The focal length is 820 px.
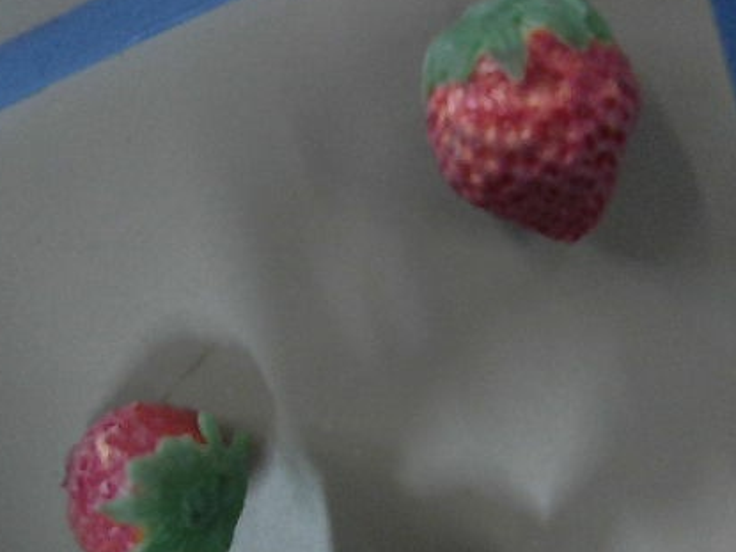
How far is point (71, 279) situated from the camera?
156 millimetres

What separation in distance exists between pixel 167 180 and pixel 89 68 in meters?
0.02

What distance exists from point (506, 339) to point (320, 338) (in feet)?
0.11

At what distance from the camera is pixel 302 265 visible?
0.15m

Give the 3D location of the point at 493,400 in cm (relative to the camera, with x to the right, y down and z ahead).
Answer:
(2.3, 2.3, 15.2)

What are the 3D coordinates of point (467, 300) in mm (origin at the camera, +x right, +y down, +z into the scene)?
(18, 5, 149)

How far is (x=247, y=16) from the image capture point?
0.14 metres

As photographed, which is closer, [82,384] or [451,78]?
[451,78]

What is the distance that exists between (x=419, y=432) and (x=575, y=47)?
2.92 inches

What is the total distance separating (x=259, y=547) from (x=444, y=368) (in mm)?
53

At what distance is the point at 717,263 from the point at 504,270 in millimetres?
37

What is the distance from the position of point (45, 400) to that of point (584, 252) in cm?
10.7

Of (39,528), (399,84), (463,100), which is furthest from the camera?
(39,528)

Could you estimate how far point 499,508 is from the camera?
15.6cm

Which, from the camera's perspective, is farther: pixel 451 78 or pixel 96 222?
pixel 96 222

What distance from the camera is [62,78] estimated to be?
149 mm

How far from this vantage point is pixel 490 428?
0.15m

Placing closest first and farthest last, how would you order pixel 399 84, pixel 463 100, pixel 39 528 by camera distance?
pixel 463 100
pixel 399 84
pixel 39 528

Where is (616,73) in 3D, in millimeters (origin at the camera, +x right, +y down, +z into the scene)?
(36, -29, 120)

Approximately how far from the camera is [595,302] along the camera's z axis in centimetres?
14.7

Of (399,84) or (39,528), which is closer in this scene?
(399,84)

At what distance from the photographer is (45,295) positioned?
15.7 cm

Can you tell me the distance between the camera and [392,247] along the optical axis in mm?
149
